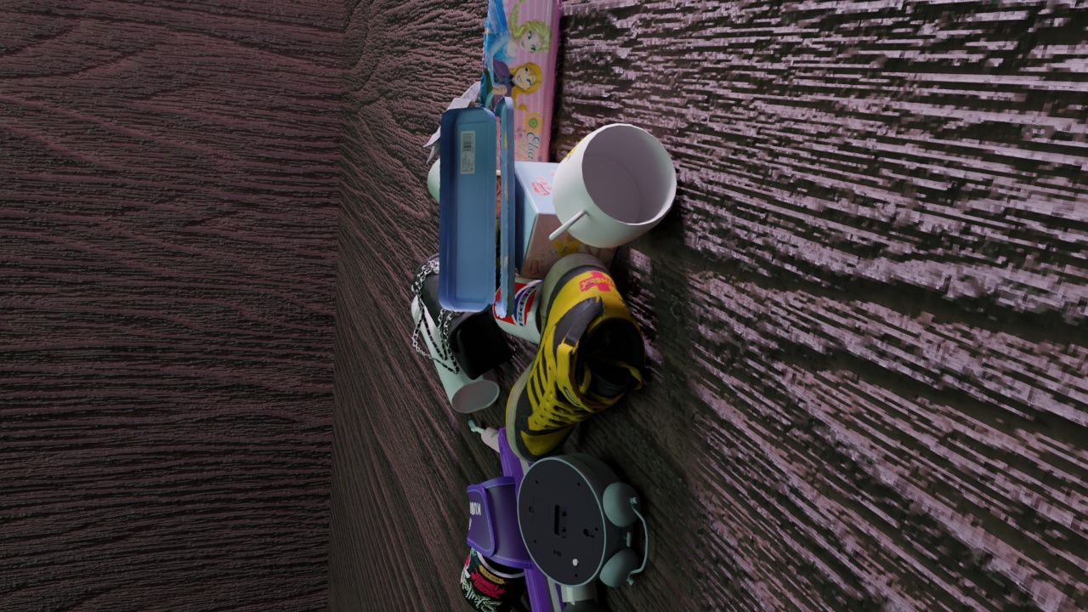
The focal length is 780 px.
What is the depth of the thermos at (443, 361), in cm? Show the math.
Edge pixels: (410, 305), (499, 396)
Physical span across the line of sight ≈ 18.8 cm
Apparent span = sqrt((499 - 410)^2 + (396 - 305)^2) = 127 px
Depth = focal length * physical span / apparent span = 780 * 18.8 / 127 = 115.5 cm
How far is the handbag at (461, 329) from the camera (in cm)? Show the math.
Edge pixels: (424, 261), (488, 371)
Physical span across the line of sight ≈ 17.0 cm
Apparent span = sqrt((488 - 424)^2 + (371 - 261)^2) = 127 px
Depth = focal length * physical span / apparent span = 780 * 17.0 / 127 = 104.4 cm
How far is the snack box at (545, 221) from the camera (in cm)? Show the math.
Edge pixels: (540, 162), (540, 278)
Physical span across the line of sight ≈ 11.5 cm
Apparent span = 278 - 162 = 116 px
Depth = focal length * physical span / apparent span = 780 * 11.5 / 116 = 77.3 cm
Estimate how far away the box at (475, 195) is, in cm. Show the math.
Edge pixels: (477, 106), (477, 312)
Physical span across the line of sight ≈ 20.3 cm
Apparent span = 312 - 106 = 206 px
Depth = focal length * physical span / apparent span = 780 * 20.3 / 206 = 76.9 cm
